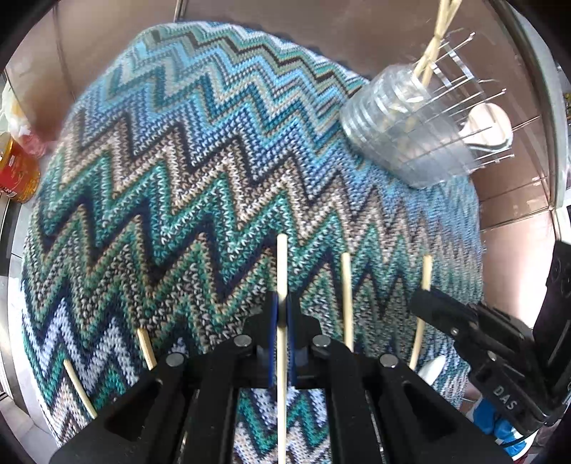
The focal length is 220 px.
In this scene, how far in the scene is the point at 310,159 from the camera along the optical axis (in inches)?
6.41

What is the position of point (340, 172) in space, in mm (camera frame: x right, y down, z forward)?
(48, -56, 172)

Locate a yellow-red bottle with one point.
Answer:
(16, 171)

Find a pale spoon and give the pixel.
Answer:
(485, 125)

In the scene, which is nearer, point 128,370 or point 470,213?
point 128,370

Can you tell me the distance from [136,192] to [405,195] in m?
0.240

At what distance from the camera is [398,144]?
160 millimetres

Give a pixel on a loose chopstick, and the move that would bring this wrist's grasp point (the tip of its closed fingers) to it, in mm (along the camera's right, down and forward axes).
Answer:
(347, 296), offset (46, 5, 18)

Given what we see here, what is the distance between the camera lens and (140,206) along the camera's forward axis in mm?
109

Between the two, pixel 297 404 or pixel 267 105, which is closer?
pixel 297 404

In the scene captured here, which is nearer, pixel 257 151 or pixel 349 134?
pixel 257 151

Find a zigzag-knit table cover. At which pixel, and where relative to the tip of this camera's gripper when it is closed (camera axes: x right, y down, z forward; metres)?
(200, 171), offset (-0.052, -0.078, -0.004)

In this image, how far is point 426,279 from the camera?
0.417ft

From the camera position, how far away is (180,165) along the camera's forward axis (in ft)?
0.400

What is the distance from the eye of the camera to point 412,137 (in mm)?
146

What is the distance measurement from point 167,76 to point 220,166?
0.104m

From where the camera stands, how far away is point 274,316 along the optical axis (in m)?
0.097

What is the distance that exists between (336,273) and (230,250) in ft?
0.250

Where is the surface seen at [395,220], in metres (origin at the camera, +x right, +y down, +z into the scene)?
(0.109, -0.019, 0.190)

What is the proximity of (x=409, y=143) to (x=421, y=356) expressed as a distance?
0.218 m

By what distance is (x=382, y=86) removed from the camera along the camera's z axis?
0.427ft

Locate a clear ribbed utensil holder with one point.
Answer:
(410, 139)
